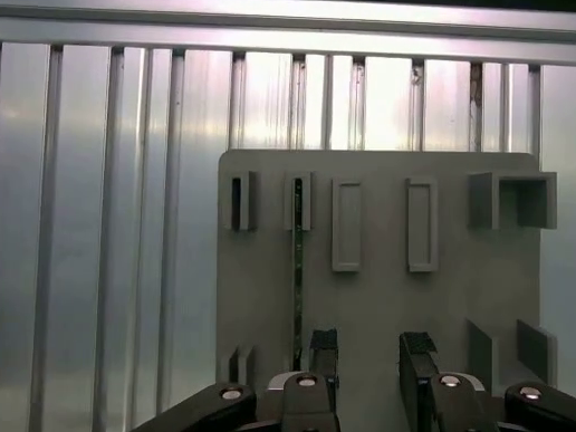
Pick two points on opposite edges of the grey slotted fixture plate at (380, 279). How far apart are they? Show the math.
Actual size ≈ 20.5 cm
Edge pixels: (217, 293), (538, 297)
Size in pixels = sqrt((538 - 217)^2 + (297 - 293)^2) = 321 px
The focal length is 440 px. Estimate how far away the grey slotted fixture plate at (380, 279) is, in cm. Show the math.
Distance = focal length * actual size / size in pixels = 440 * 20.5 / 321 = 28.1 cm
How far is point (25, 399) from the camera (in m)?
0.279
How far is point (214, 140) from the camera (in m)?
0.290
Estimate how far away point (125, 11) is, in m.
0.289
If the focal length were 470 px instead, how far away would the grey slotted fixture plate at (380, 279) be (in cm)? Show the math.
Distance = focal length * actual size / size in pixels = 470 * 20.5 / 321 = 30.0 cm
